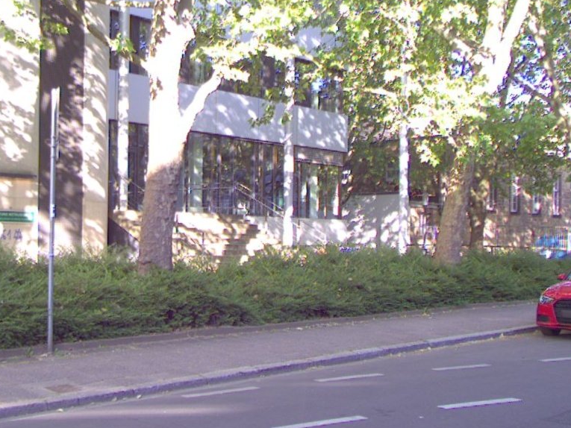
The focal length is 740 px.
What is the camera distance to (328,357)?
10079 millimetres

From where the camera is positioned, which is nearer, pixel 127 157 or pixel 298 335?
pixel 298 335

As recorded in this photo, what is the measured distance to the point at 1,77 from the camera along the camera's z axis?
1701 cm

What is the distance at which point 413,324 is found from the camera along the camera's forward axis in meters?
13.7

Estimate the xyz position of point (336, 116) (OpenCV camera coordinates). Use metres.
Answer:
(2.20, -4.29, 35.27)

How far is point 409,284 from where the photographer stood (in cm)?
1585

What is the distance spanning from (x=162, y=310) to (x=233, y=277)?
137 inches

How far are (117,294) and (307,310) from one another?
3.94m

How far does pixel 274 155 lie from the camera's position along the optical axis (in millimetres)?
37404

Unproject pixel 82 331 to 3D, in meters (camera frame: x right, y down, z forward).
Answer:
(-2.67, 1.49, 9.46)

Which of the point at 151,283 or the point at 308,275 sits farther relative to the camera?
the point at 308,275

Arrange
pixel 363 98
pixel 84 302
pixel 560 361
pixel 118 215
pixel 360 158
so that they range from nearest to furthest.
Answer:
1. pixel 84 302
2. pixel 560 361
3. pixel 118 215
4. pixel 363 98
5. pixel 360 158

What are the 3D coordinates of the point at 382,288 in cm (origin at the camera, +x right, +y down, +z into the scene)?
(181, 141, 1488)

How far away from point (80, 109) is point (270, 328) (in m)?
9.55

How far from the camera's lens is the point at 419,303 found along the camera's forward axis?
623 inches

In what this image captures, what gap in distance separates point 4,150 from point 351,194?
28.4 metres

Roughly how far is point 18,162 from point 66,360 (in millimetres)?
10141

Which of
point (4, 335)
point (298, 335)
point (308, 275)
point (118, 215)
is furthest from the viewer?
point (118, 215)

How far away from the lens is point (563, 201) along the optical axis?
6186 centimetres

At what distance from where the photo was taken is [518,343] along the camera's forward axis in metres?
12.4

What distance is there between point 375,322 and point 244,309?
2.78 m

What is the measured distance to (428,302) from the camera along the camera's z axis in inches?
634

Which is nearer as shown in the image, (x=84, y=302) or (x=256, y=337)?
(x=84, y=302)
